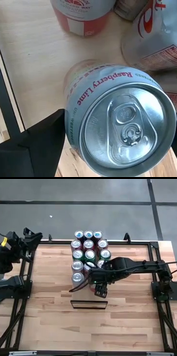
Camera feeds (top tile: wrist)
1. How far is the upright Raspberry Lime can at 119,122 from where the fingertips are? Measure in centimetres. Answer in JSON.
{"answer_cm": 2.6}
